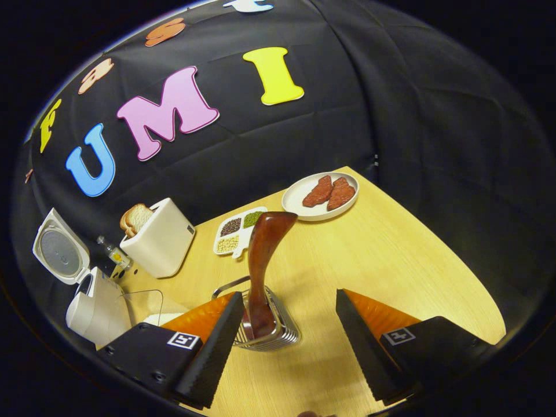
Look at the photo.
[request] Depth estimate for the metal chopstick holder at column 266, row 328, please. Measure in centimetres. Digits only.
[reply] 15.9
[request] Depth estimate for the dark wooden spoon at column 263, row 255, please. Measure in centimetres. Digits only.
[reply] 15.4
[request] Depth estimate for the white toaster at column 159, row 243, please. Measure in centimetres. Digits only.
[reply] 40.8
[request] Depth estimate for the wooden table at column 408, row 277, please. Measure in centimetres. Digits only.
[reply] 21.1
